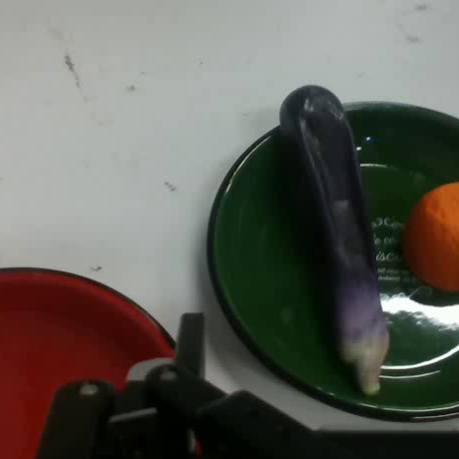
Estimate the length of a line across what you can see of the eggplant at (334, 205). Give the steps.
Physical size ~ 18.9 cm
Opposite edges: (304, 87), (378, 375)
Apparent size = sqrt((378 - 304)**2 + (375 - 87)**2) = 297 px
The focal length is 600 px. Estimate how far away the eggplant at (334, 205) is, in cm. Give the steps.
Distance = focal length * physical size / apparent size = 600 * 18.9 / 297 = 38.2 cm
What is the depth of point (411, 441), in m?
0.105
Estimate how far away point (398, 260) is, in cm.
39.5
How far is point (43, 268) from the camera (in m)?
0.366
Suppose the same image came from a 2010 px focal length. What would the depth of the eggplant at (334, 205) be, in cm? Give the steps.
Distance = focal length * physical size / apparent size = 2010 * 18.9 / 297 = 127.9 cm
